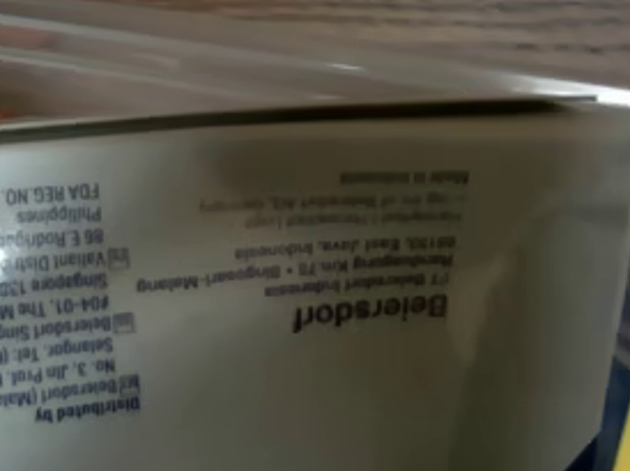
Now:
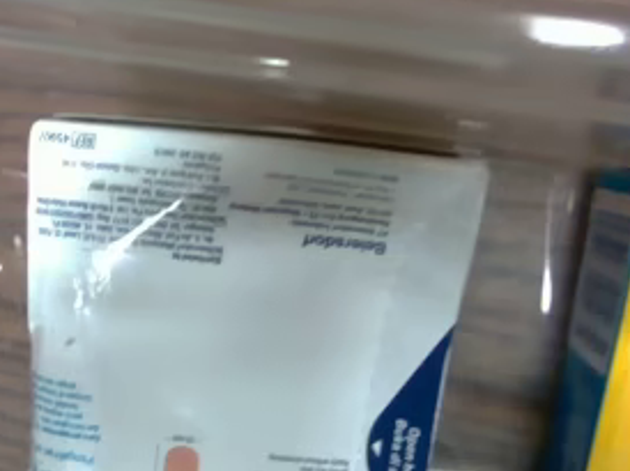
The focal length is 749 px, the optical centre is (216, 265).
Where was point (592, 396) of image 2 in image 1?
[625, 390]
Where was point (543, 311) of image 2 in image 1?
hidden
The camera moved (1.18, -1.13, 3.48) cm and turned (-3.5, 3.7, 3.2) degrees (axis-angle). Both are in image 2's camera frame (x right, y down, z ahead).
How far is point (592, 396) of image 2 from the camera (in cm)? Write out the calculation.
Same point in image 1: (625, 390)
Lens distortion: small
Corrected for the turn = (625, 390) rotated by (3.5, -3.7, -3.2) degrees = (566, 319)
Parallax in y = 319 - 396 = -77 px
Pixels from centre = 319 - 265 = 54 px
Depth = (focal length · move down - pixels from centre · move ahead) / parallax = (749 · (-1.13) - 54 · 3.48) / (-77) = (-846.37 - 187.92) / (-77) = -1034.29 / (-77) = 13.4 cm
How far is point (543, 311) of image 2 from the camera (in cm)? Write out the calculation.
Same point in image 1: hidden, so can't triangulate
Depth ≈ 16.6 cm
